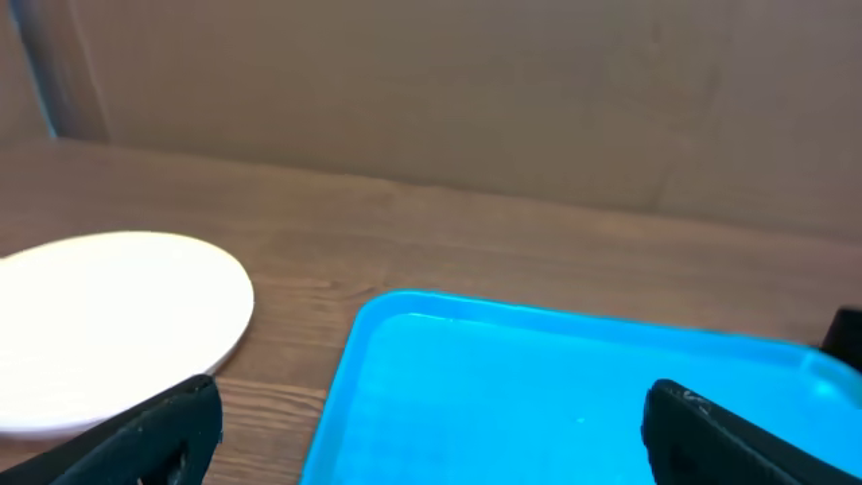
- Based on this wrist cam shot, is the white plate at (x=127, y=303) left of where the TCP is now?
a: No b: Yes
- b
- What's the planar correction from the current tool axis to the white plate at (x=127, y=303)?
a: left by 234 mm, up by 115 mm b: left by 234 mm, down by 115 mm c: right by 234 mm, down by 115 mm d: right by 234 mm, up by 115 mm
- b
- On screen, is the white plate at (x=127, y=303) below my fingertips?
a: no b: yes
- a
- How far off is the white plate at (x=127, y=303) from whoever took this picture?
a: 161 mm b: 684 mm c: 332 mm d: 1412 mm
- c
